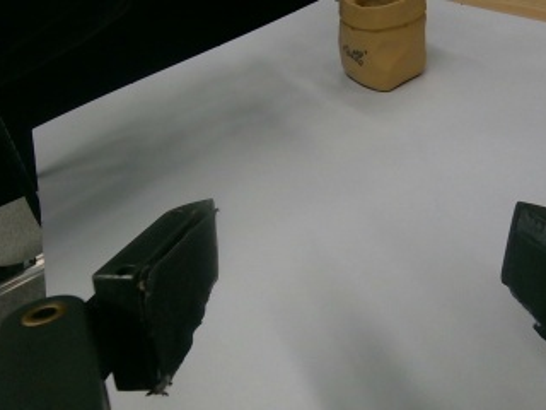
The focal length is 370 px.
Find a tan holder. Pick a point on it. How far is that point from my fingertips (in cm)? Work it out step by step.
Where the fingertips would meet: pixel (352, 226), depth ≈ 11.2 cm
Tan holder: pixel (383, 55), depth ≈ 31.8 cm
Ahead = object depth - fingertip depth = 31.8 - 11.2 = 20.6 cm
Right of the fingertips ≈ 4.2 cm
Down from the fingertips ≈ -13.4 cm
Distance = √(ahead² + right² + down²) = √(20.6² + 4.2² + (-13.4)²) = 24.9 cm
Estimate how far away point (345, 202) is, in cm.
25.8
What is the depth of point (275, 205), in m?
0.27
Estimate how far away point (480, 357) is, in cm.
17.2
